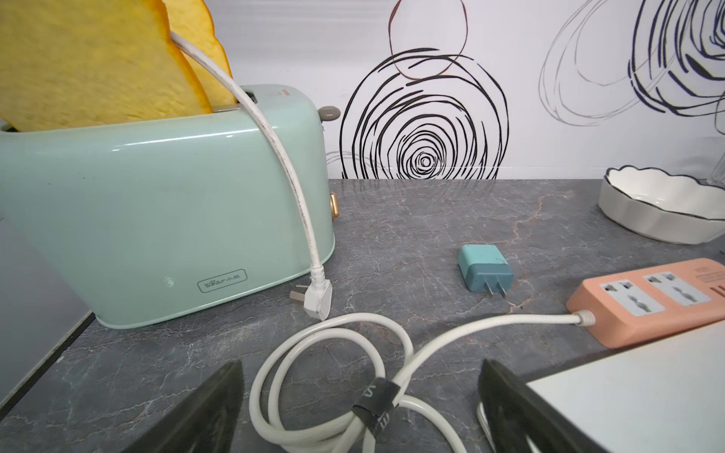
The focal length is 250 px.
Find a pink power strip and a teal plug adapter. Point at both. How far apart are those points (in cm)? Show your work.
Pink power strip: at (645, 304), depth ≈ 21.6 cm
Teal plug adapter: at (487, 272), depth ≈ 25.2 cm
Offset in the image plane ≈ 12.0 cm
Depth offset = 25.2 - 21.6 = 3.6 cm
Straight-line distance = √(offset in the image plane² + depth offset²) = √(12.0² + 3.6²) = 12.5 cm
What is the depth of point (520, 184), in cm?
44.8
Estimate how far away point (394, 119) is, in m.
0.46
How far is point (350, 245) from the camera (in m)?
0.32
